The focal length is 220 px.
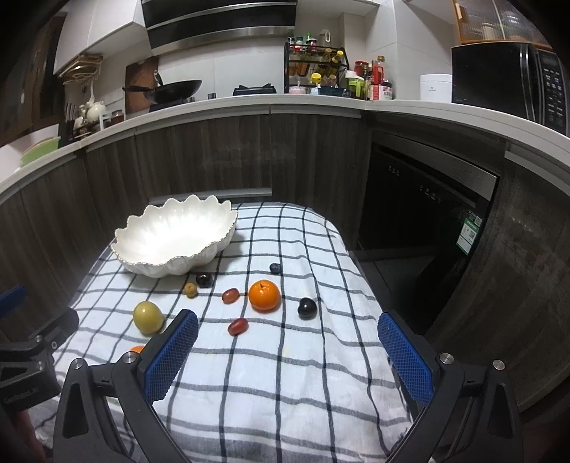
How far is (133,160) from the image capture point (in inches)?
29.42

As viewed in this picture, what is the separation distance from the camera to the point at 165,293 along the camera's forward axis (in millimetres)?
339

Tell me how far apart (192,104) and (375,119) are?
0.69m

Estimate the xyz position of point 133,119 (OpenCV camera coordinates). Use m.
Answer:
(-0.638, -0.522, 0.628)

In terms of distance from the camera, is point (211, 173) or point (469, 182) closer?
point (469, 182)

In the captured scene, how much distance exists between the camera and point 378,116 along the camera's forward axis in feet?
2.19

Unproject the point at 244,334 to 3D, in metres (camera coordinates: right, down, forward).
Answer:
(-0.058, 0.121, 0.278)

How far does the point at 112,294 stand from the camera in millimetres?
318

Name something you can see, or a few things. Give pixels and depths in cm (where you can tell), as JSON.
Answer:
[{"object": "checked cloth", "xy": [285, 392], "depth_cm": 20.7}, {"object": "white scalloped bowl", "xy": [221, 242], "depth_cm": 37.9}, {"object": "yellow-green fruit", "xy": [148, 317], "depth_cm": 25.1}, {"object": "curved counter", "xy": [321, 103], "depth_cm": 68.7}, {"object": "blueberry", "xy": [274, 268], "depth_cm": 37.9}, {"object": "microwave", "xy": [509, 86]}]

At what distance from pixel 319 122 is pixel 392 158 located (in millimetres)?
316

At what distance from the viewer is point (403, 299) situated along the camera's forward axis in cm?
63.6

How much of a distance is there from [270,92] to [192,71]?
65.7 centimetres

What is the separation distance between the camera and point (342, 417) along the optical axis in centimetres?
16.9

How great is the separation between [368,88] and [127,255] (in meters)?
1.10

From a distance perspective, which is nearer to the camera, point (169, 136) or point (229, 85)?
point (169, 136)

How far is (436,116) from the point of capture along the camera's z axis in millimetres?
344

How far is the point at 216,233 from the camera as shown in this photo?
0.48 m
